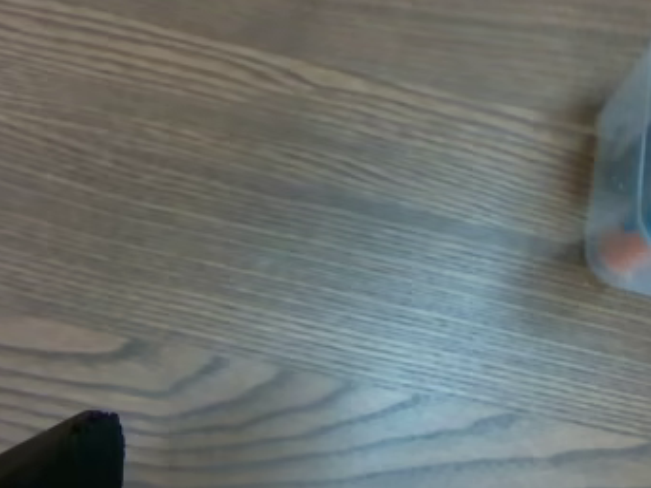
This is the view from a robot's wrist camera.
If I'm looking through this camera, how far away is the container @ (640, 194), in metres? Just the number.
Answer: 0.25
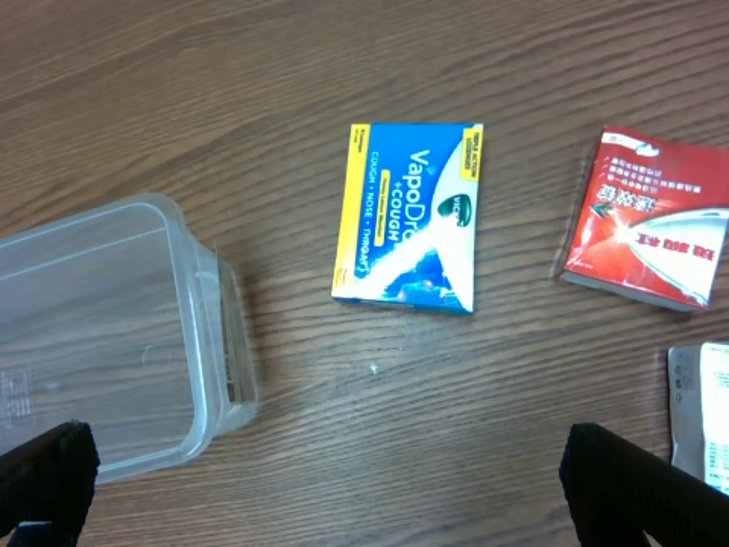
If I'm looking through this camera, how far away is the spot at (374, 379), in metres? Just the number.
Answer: 0.30
